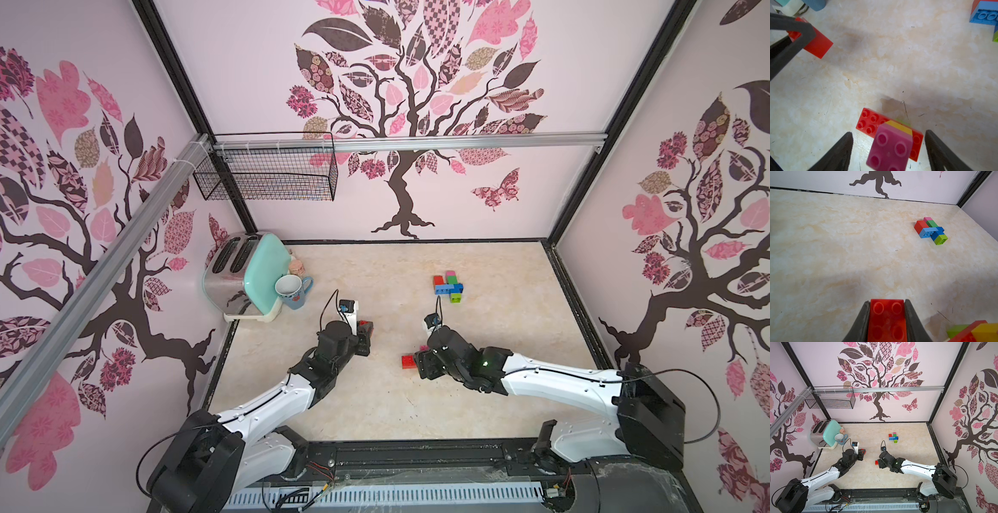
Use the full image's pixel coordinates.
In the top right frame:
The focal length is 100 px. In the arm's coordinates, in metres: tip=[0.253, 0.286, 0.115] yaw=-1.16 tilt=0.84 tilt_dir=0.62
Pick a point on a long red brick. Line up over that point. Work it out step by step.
Long red brick: at (872, 123)
Where the gripper would land: (889, 136)
Error right in the image ≈ -0.036 m
Error up in the image ≈ 0.010 m
Image right, in the arm's axes = (cos(yaw), sin(yaw)) = (cos(-1.16), sin(-1.16)) = (0.399, -0.917)
Image up, in the arm's axes = (-sin(yaw), cos(yaw)) = (0.917, 0.399)
Move = error right * image right + error up * image up = -0.036 * (0.399, -0.917) + 0.010 * (0.917, 0.399) = (-0.005, 0.037) m
Target = tip + move = (0.253, 0.286) + (-0.005, 0.037) = (0.248, 0.323) m
Length of the move = sqrt((-0.005)^2 + 0.037^2) = 0.037 m
Lined up before the move (within 0.02 m)? 0.037 >= 0.02, so no
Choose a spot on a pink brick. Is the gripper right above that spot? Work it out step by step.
Pink brick: at (890, 149)
Where the gripper would land: (889, 136)
Error right in the image ≈ 0.004 m
Error up in the image ≈ -0.006 m
Image right, in the arm's axes = (cos(yaw), sin(yaw)) = (cos(-1.16), sin(-1.16)) = (0.399, -0.917)
Image up, in the arm's axes = (-sin(yaw), cos(yaw)) = (0.917, 0.399)
Move = error right * image right + error up * image up = 0.004 * (0.399, -0.917) + (-0.006) * (0.917, 0.399) = (-0.004, -0.006) m
Target = tip + move = (0.253, 0.286) + (-0.004, -0.006) = (0.249, 0.280) m
Length of the move = sqrt((-0.004)^2 + (-0.006)^2) = 0.007 m
Lined up (within 0.02 m)? 0.007 < 0.02, so yes
